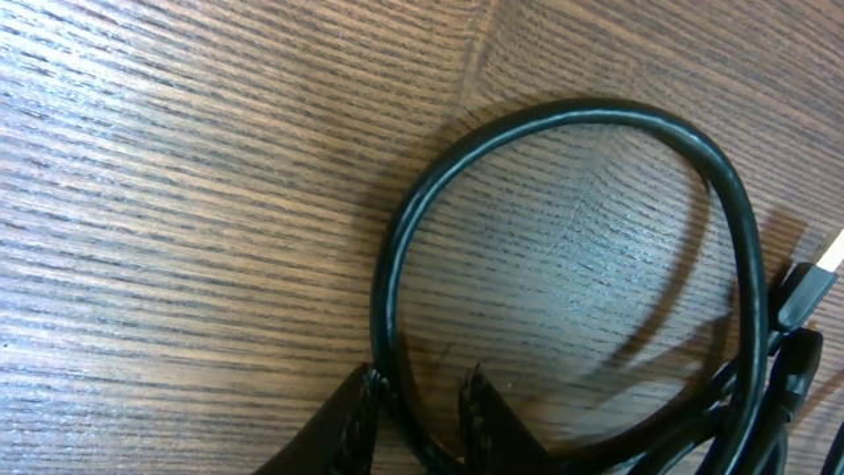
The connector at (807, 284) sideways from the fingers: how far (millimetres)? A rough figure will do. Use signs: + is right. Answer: 110
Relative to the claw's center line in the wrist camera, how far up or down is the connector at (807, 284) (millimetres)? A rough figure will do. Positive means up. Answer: 8
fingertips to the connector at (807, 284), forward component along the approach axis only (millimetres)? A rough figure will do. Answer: 32
